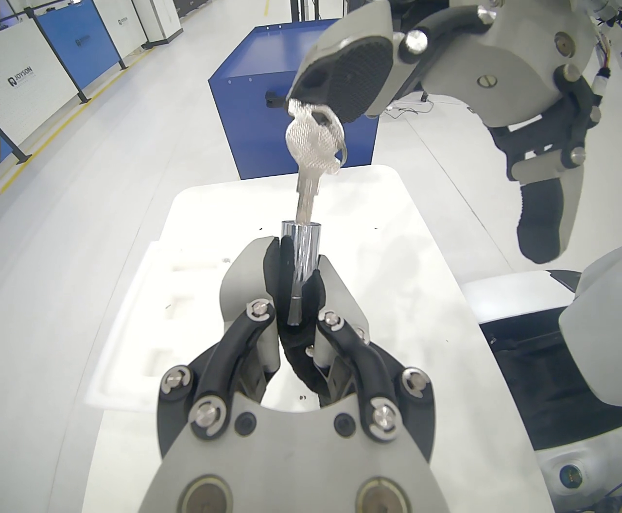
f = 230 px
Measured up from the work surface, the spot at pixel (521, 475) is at 0 mm.
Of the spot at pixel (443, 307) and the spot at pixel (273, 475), the spot at pixel (273, 475) is higher.
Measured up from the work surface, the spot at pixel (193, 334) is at 31 mm.
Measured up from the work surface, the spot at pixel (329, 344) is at 292 mm.
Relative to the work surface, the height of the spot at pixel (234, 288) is 296 mm.
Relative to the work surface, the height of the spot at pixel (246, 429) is 302 mm.
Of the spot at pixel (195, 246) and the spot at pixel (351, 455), the spot at pixel (351, 455) is higher.
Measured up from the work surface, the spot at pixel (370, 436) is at 304 mm.
